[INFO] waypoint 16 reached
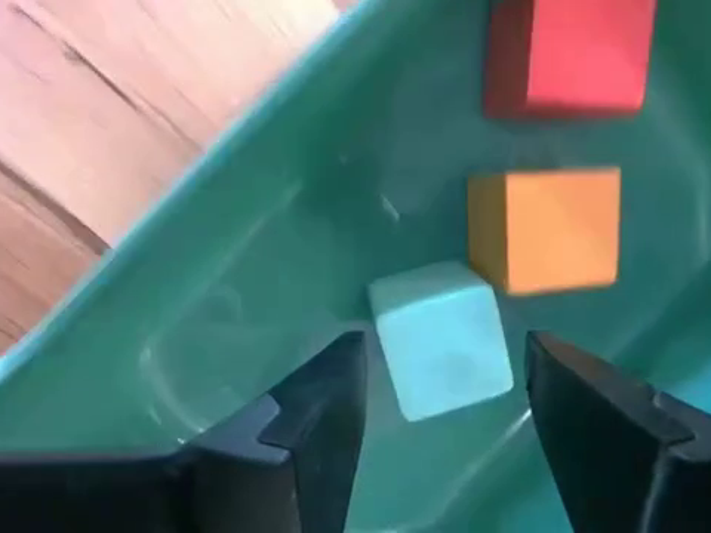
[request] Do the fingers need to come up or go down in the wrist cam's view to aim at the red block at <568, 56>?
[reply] Up
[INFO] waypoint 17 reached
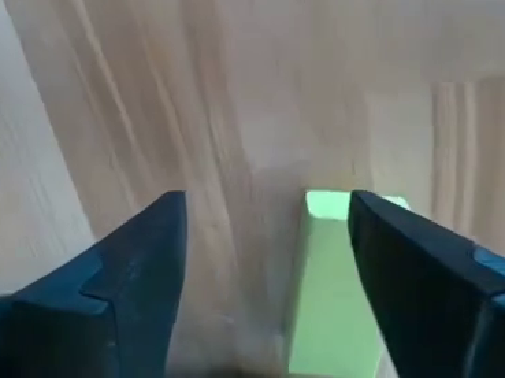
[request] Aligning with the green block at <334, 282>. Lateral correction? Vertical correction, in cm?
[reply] Right: 2.0 cm, then down: 3.2 cm
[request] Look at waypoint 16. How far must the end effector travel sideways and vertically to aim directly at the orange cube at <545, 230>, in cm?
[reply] Right: 2.5 cm, then up: 2.1 cm
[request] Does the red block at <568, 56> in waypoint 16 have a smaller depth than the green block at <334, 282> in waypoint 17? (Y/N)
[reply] Y
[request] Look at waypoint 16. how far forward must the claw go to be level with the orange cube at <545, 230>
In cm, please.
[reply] 2.3 cm
